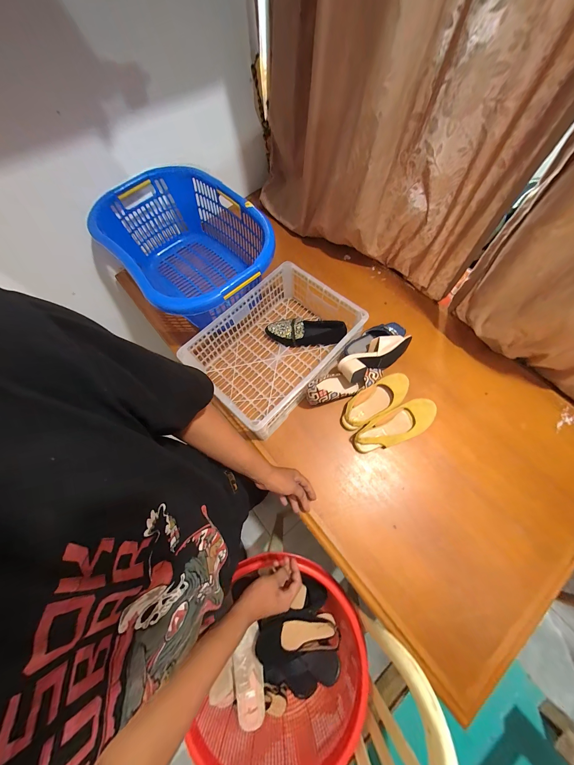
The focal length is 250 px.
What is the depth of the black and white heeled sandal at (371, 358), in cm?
74.2
